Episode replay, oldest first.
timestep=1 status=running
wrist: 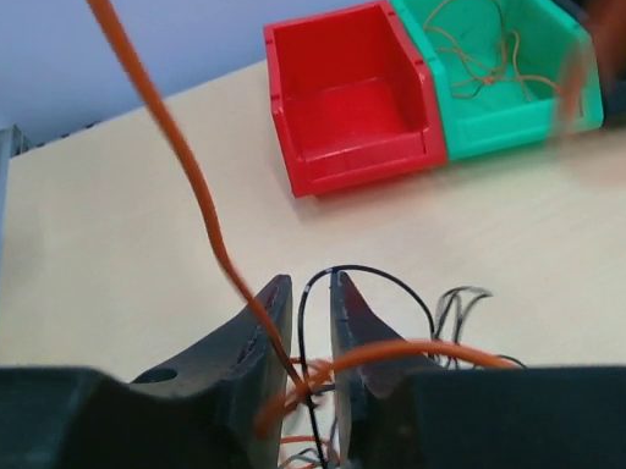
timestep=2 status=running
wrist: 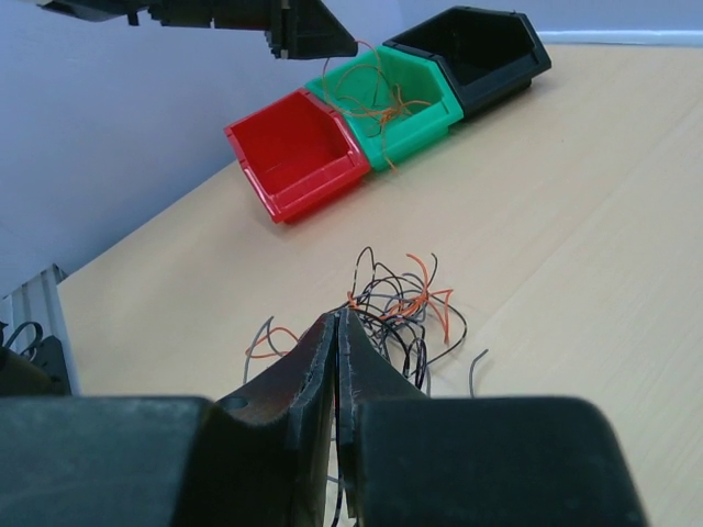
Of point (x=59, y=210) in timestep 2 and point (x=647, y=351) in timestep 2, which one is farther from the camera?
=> Point (x=59, y=210) in timestep 2.
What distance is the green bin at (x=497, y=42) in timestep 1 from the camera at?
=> 465 millimeters.
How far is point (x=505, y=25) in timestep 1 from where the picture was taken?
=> 450 millimeters.
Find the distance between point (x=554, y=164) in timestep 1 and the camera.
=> 371 millimeters.
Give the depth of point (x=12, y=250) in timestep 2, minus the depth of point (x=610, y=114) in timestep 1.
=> 251 millimeters.
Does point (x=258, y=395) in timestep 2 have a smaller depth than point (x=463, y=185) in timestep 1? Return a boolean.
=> True
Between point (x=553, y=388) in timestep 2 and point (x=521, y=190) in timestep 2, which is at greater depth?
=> Point (x=521, y=190) in timestep 2.
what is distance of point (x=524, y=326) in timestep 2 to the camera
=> 299 millimeters.
